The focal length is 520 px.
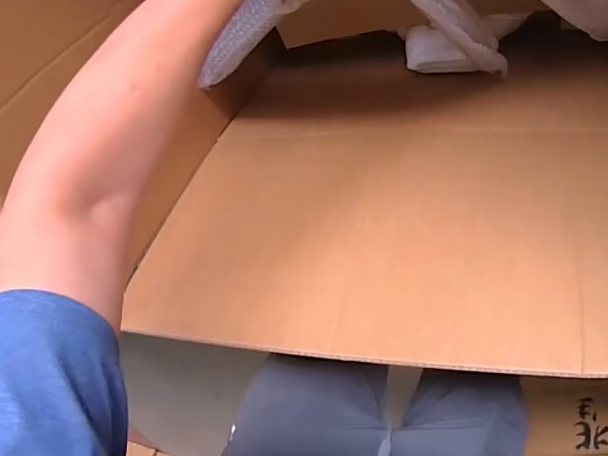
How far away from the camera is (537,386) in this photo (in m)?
1.47

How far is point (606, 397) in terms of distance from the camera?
133.8 cm

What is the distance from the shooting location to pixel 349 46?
2.843 feet

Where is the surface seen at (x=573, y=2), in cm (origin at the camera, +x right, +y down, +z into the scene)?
(33.3, -30.4, 56.5)

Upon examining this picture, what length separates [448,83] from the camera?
0.71 m

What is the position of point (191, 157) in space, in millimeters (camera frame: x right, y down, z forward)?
(-159, -99, 712)

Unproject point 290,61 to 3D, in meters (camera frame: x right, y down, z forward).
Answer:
(-0.031, -0.295, 0.897)

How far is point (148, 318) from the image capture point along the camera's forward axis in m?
0.54

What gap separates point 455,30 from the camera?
54.0 cm

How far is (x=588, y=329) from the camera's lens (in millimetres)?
386

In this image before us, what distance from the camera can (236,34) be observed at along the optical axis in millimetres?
573

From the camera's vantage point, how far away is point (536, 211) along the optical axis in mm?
500
